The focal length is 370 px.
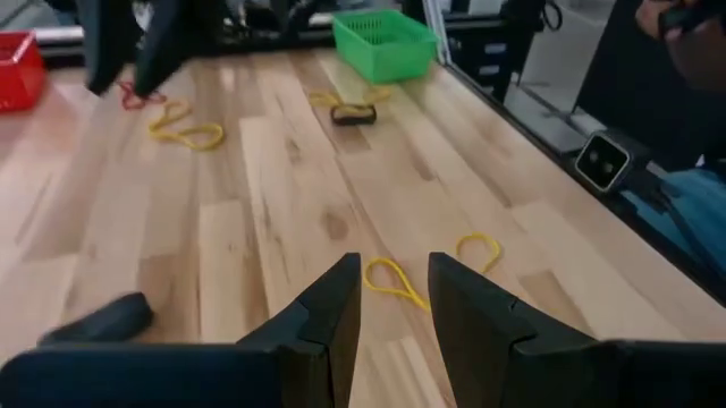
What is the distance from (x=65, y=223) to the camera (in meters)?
0.301

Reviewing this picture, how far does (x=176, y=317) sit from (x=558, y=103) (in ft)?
8.599

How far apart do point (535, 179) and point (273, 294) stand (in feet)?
0.913

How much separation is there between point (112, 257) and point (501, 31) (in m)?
0.713

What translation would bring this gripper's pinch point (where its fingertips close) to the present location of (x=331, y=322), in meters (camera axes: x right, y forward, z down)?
(-0.016, -0.045, 0.001)

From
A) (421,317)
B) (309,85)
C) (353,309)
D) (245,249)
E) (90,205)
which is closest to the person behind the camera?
(353,309)

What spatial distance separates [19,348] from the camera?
0.735 feet

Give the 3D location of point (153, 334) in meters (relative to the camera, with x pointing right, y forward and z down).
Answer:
(-0.136, 0.235, 0.082)

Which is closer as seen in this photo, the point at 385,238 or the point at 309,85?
the point at 385,238

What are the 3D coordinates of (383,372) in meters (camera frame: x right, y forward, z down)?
(0.011, 0.224, 0.101)

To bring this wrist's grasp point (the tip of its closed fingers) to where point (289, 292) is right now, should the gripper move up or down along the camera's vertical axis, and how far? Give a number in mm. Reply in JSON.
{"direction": "down", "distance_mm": 42}

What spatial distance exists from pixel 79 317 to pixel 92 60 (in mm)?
167

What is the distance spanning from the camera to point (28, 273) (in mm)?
264

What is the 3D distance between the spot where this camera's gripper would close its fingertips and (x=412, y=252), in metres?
0.189

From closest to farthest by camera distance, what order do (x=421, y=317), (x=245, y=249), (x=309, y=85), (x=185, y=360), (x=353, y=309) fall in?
(x=185, y=360) → (x=353, y=309) → (x=421, y=317) → (x=245, y=249) → (x=309, y=85)

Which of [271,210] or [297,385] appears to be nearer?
[297,385]

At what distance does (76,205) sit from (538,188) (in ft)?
1.396

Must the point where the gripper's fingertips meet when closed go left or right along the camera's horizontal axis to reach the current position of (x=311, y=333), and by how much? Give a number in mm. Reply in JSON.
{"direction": "left", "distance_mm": 19}

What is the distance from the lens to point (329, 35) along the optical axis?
0.605m

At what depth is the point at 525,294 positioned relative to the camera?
0.269m

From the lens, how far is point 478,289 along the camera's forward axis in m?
0.080

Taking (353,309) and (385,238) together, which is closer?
(353,309)

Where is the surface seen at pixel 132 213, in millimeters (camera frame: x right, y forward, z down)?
(-200, 313, 5)

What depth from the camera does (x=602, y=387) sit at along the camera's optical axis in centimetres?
4.0

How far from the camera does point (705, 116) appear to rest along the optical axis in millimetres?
1558

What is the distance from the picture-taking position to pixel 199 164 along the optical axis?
0.367 m

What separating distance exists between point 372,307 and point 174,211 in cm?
19.3
